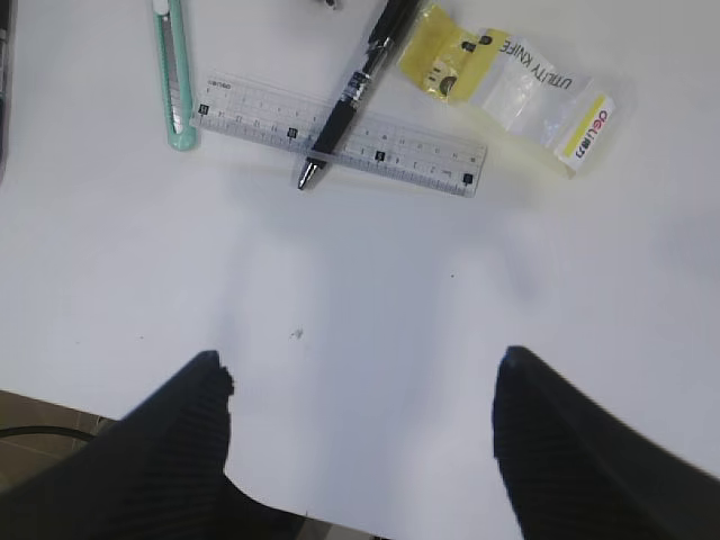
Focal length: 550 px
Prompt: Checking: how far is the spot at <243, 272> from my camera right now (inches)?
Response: 12.6 in.

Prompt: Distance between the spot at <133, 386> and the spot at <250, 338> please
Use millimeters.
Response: 77 mm.

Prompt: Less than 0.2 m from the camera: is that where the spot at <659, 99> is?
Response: No.

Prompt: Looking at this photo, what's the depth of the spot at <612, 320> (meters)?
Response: 0.293 m.

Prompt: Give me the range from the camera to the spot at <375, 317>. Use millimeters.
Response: 309 mm.

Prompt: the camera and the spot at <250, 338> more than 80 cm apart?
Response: No.

